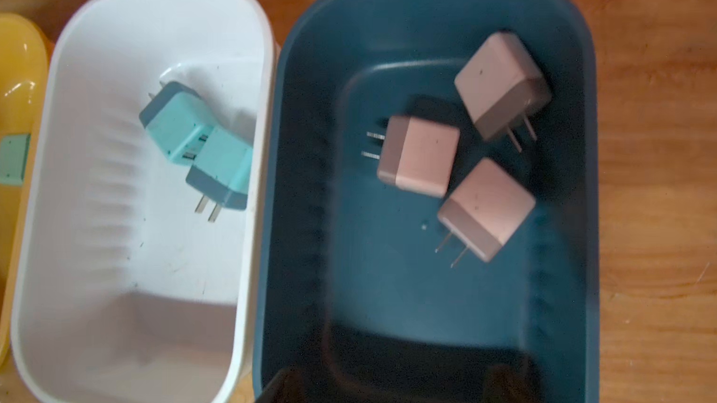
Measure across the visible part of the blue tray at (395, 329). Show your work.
True size: about 16.5 cm
Opposite edges: (263, 231), (597, 231)
Size in the image = 597 - 263 = 334 px
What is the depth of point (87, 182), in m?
0.232
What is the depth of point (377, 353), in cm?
21.8
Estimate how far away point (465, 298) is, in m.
0.211
